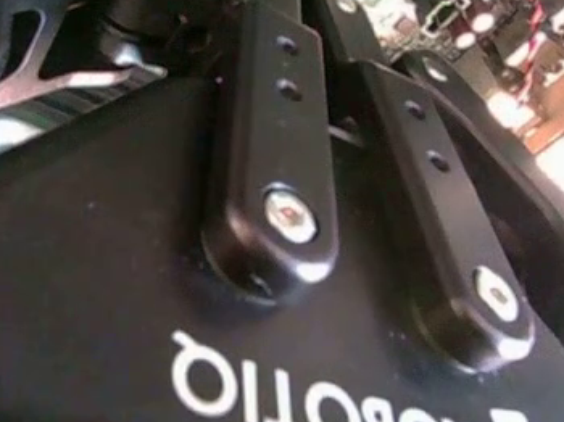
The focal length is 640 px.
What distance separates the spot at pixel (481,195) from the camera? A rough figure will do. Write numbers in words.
Four inches
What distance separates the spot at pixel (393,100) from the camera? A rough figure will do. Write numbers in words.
Four inches
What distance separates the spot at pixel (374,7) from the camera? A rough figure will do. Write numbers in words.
Eight inches
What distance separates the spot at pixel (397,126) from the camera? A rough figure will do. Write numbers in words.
Four inches
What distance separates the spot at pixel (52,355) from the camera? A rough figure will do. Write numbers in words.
Two inches
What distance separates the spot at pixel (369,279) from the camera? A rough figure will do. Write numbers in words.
Three inches
